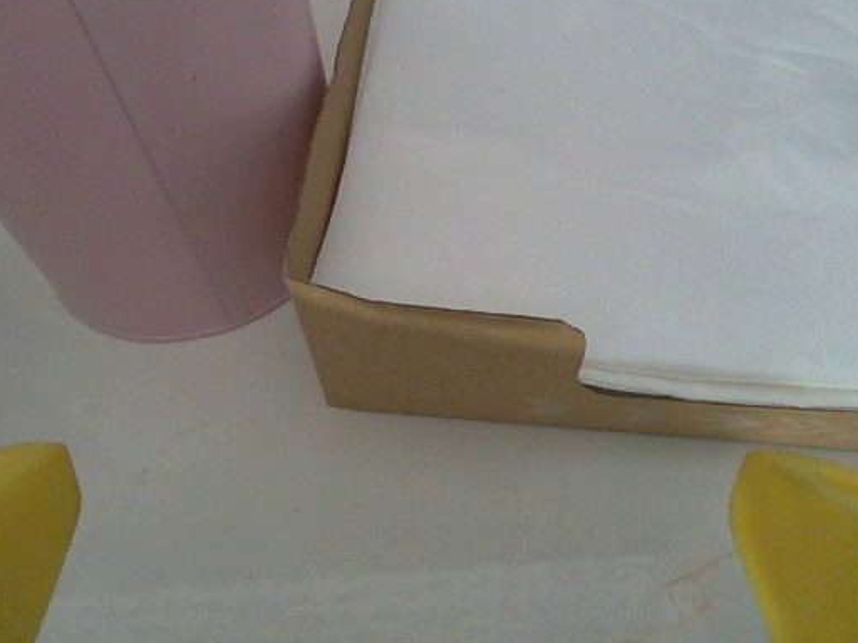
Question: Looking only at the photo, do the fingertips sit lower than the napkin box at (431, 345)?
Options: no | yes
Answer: yes

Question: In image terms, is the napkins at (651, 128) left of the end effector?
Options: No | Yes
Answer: No

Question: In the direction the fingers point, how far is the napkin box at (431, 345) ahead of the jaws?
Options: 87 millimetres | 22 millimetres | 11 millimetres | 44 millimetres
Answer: 44 millimetres

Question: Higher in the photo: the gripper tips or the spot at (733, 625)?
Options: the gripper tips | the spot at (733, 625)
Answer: the gripper tips

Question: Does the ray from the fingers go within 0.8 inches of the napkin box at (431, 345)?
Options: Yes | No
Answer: Yes

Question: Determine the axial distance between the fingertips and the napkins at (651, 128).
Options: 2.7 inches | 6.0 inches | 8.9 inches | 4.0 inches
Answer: 4.0 inches

